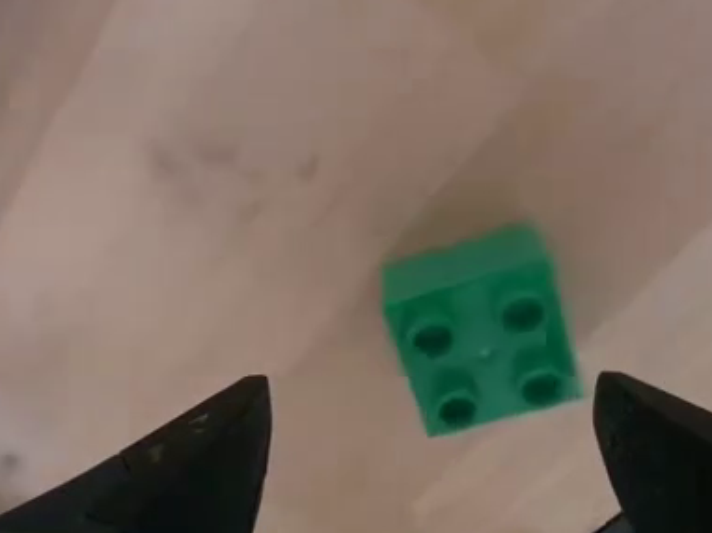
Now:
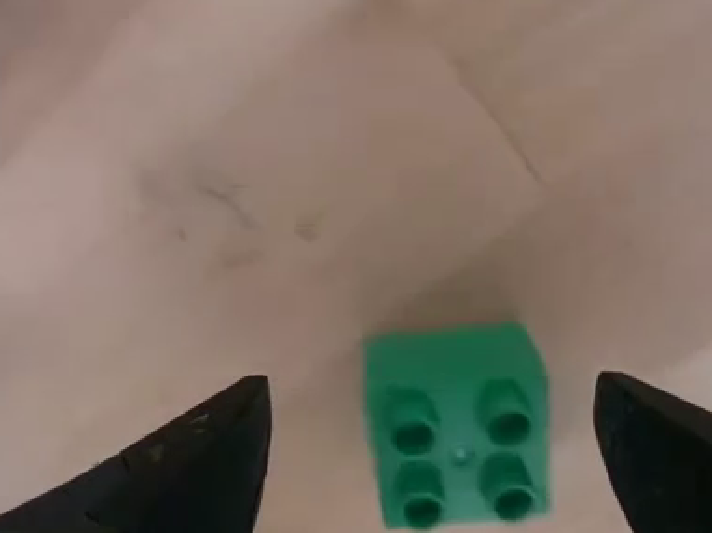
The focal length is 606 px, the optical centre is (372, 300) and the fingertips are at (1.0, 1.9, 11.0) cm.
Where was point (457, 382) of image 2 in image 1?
[471, 285]
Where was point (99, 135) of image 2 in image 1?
[105, 126]
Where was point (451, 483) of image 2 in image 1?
[480, 380]
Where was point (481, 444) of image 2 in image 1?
[501, 339]
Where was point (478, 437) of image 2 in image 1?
[496, 331]
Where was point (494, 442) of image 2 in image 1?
[511, 332]
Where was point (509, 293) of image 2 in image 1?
[508, 193]
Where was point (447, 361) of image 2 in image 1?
[462, 270]
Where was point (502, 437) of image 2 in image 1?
[518, 326]
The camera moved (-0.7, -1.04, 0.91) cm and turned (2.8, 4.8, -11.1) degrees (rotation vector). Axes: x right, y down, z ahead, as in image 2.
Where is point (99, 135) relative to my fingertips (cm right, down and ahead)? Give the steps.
In image 1: (105, 126)
Lens distortion: small
Corrected for the turn = (105, 126) rotated by (-2.8, -4.8, 11.1) degrees = (84, 97)
Disparity in y = 97 - 135 = -38 px
Pixels from centre = 97 - 300 = -203 px
Depth = (focal length * move down - pixels from centre * move ahead) / disparity = (606 * (-1.04) - (-203) * 0.91) / (-38) = (-630.24 - (-184.73)) / (-38) = -445.51 / (-38) = 11.7 cm
Right of the camera = (x - centre x) * depth / focal length = (99 - 372) * 11.7 / 606 = -5.3 cm
Down from the camera = (y - centre y) * depth / focal length = (135 - 300) * 11.7 / 606 = -3.2 cm
Offset = (right, down, depth) - fingertips = (-5.3, -3.2, 11.7) - (1.0, 1.9, 11.0) = (-6.3, -5.1, 0.7) cm
Between the fingers? no
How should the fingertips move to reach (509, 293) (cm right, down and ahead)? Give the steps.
In image 1: (508, 193)
Lens distortion: small
Corrected for the turn = (508, 193) rotated by (-2.8, -4.8, 11.1) degrees = (470, 247)
Disparity in y = 247 - 293 = -46 px
Pixels from centre = 247 - 300 = -53 px
Depth = (focal length * move down - pixels from centre * move ahead) / disparity = (606 * (-1.04) - (-53) * 0.91) / (-46) = (-630.24 - (-48.23)) / (-46) = -582.01 / (-46) = 12.7 cm
Right of the camera = (x - centre x) * depth / focal length = (509 - 372) * 12.7 / 606 = 2.9 cm
Down from the camera = (y - centre y) * depth / focal length = (293 - 300) * 12.7 / 606 = -0.1 cm
Offset = (right, down, depth) - fingertips = (2.9, -0.1, 12.7) - (1.0, 1.9, 11.0) = (1.9, -2.0, 1.7) cm
Between the fingers? no
